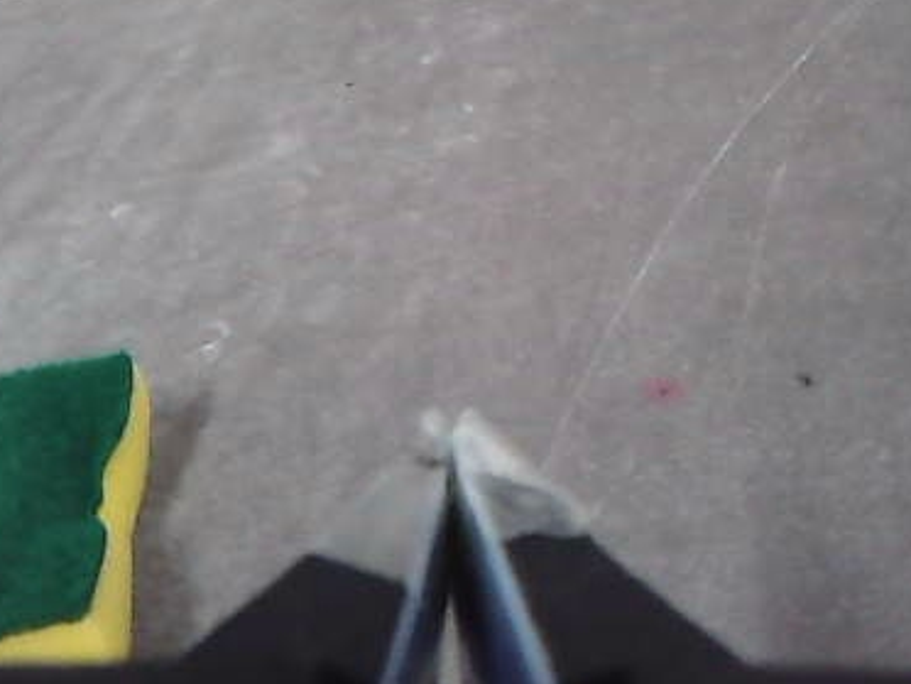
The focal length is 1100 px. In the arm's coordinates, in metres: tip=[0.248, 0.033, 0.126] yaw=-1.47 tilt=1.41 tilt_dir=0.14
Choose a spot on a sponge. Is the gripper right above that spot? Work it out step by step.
Sponge: pixel (28, 462)
Going straight down, the gripper lands: below the image
Error right in the image ≈ -0.134 m
Error up in the image ≈ 0.121 m
Image right, in the arm's axes = (cos(yaw), sin(yaw)) = (cos(-1.47), sin(-1.47)) = (0.101, -0.995)
Image up, in the arm's axes = (-sin(yaw), cos(yaw)) = (0.995, 0.101)
Move = error right × image right + error up × image up = -0.134 × (0.101, -0.995) + 0.121 × (0.995, 0.101) = (0.107, 0.146) m
Target = tip + move = (0.248, 0.033) + (0.107, 0.146) = (0.355, 0.179) m
Length of the move = √(0.107² + 0.146²) = 0.181 m
Lined up (within 0.02 m)? 0.181 ≥ 0.02, so no
